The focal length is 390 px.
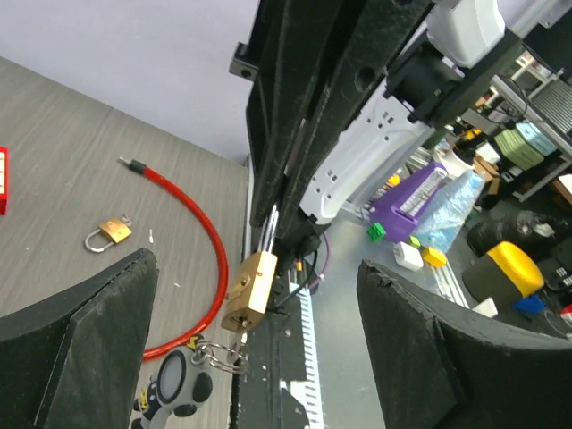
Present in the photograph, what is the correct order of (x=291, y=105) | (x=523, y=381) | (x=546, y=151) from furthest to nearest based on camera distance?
(x=546, y=151)
(x=291, y=105)
(x=523, y=381)

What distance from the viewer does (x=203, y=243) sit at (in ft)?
2.066

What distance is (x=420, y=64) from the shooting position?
0.481 m

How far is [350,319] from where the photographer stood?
2.282 ft

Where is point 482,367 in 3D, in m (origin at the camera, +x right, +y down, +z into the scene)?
(0.033, 0.026, 0.067)

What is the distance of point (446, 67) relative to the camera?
1.570 ft

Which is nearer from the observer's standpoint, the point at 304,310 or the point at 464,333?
the point at 464,333

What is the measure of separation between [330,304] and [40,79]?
0.670 metres

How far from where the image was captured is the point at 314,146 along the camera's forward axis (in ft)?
0.571

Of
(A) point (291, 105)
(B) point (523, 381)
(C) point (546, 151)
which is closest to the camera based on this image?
(B) point (523, 381)

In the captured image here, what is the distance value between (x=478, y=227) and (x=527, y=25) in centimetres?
282.2

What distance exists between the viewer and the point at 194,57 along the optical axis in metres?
0.733

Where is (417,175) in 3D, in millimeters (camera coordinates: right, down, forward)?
(304, -90, 911)

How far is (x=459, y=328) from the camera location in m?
0.079

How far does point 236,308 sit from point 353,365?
1.761ft

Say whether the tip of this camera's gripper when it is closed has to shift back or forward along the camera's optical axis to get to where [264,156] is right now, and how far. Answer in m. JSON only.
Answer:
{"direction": "forward", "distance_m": 0.036}

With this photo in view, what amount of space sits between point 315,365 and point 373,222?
1.491 feet

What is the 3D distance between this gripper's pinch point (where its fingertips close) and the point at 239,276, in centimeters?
1.4

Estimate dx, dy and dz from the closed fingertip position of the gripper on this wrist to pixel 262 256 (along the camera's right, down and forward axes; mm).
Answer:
(1, -2, 7)

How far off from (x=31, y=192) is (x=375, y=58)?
53.2cm

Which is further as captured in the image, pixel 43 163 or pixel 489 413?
pixel 43 163

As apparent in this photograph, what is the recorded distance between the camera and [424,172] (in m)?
0.899

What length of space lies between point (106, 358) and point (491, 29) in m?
0.464

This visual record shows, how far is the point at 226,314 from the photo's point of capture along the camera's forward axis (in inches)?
5.92

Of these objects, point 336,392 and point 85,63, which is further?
point 85,63

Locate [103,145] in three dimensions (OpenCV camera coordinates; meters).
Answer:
(-0.320, -0.121, 0.657)

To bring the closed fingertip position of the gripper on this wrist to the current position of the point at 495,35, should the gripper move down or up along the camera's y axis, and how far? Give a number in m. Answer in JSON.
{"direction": "up", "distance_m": 0.209}
